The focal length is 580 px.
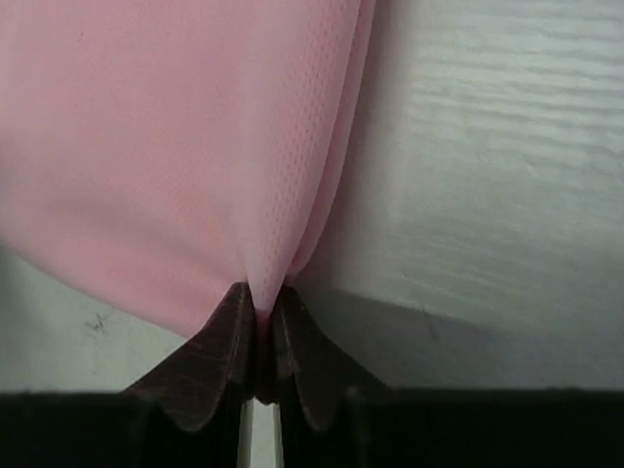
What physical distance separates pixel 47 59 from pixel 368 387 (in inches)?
6.76

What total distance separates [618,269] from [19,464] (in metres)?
0.102

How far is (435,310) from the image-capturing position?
126mm

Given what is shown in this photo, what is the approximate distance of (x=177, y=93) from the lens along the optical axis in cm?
16.0

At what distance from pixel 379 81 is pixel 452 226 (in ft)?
0.113

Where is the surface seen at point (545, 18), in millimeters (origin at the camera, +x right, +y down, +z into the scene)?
(41, -38, 105)

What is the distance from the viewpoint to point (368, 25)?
0.403 ft

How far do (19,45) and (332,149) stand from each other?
14.3 cm

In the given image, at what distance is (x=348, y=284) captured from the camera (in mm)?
138

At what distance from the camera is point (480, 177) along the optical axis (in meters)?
0.117

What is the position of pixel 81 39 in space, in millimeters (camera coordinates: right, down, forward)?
(-75, -64, 182)

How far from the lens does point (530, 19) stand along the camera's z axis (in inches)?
4.21

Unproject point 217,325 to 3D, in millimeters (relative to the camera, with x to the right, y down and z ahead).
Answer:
(-18, 17, 110)

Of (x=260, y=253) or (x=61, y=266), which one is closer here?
(x=260, y=253)

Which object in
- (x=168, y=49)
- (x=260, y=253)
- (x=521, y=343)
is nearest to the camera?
(x=521, y=343)

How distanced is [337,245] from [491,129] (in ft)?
0.145

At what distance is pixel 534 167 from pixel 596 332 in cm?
3.2

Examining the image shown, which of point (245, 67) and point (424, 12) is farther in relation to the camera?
point (245, 67)

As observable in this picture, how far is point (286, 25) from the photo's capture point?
0.132 meters

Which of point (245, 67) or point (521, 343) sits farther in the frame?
point (245, 67)

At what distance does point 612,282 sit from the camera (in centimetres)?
10.6

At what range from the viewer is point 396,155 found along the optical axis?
0.126 metres

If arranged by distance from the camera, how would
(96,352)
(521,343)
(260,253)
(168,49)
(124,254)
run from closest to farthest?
(521,343)
(260,253)
(168,49)
(124,254)
(96,352)
